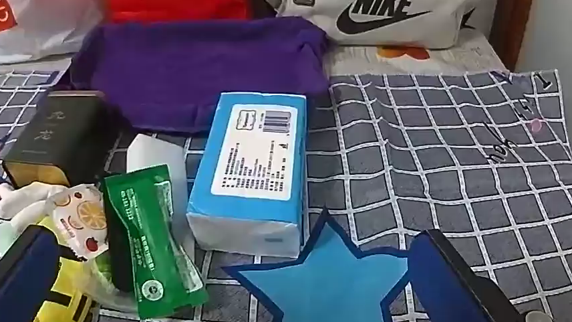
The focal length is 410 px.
The width of the blue tissue pack at (246, 201) is 0.09 m.
In this image, the depth of the green wipes pack at (168, 282) is roughly 0.29 m.
Of the purple towel at (164, 74) and the blue tissue pack at (246, 201), the one sitting further away is the purple towel.
